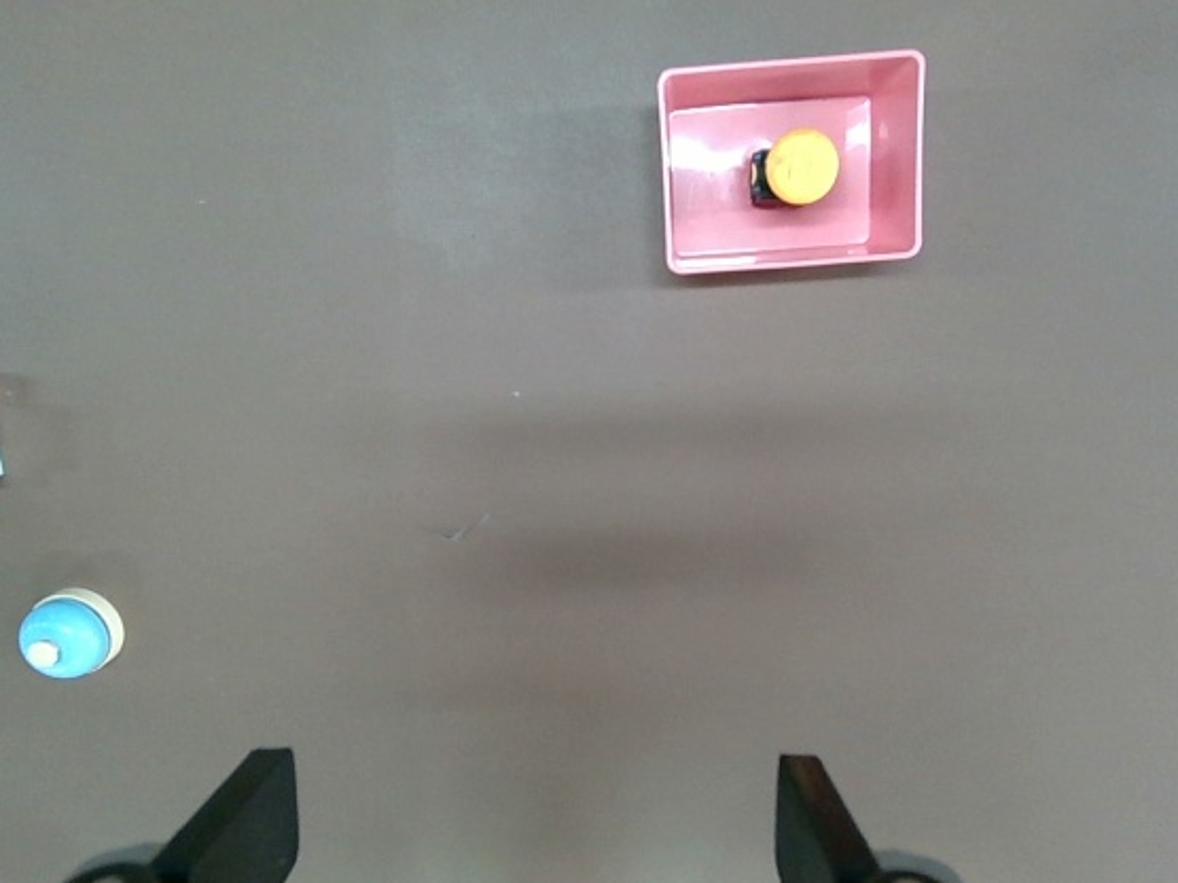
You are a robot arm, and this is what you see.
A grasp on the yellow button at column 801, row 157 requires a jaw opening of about 3.9 centimeters.
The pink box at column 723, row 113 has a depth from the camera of 50.8 centimeters.
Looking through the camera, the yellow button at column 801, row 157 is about 43.9 centimeters away.
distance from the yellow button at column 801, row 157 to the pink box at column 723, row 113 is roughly 9.4 centimeters
